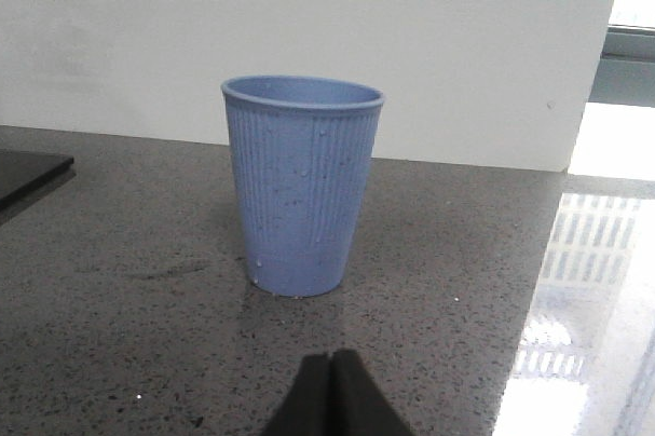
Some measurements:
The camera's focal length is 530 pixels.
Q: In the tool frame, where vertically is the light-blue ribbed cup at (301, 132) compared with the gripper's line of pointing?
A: 3.6 centimetres up.
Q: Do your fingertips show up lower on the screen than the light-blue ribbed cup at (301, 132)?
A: Yes.
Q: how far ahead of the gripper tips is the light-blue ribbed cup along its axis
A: Roughly 14.2 centimetres.
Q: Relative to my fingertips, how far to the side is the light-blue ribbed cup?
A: 1.4 centimetres to the left.
